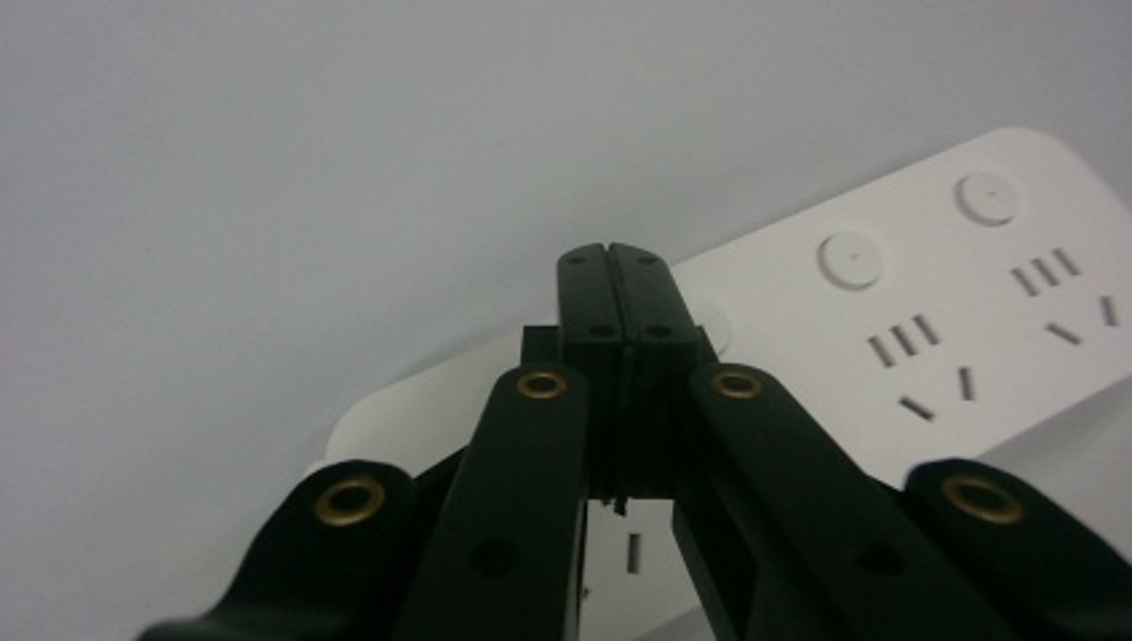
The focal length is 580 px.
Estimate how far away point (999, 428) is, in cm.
12.7
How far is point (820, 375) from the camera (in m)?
0.130
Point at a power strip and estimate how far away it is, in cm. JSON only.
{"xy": [925, 300], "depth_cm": 13.7}
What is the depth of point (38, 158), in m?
0.186
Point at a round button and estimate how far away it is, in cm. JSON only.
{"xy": [847, 252], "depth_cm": 13.9}
